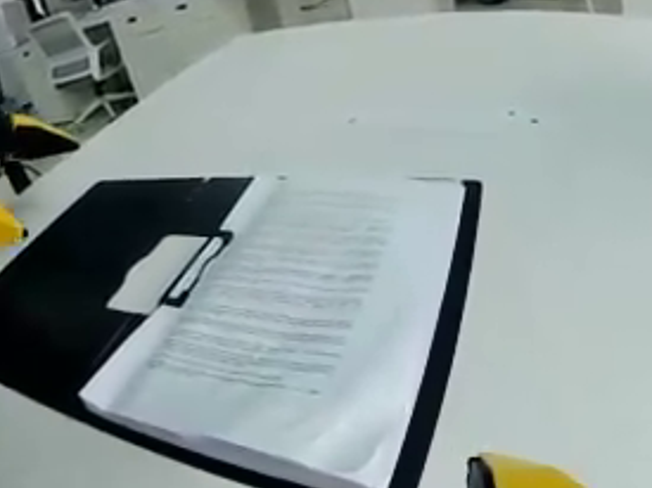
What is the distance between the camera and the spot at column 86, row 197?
0.601m.

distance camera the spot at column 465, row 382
0.289m.

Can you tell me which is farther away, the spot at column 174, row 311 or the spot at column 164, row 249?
The spot at column 164, row 249.

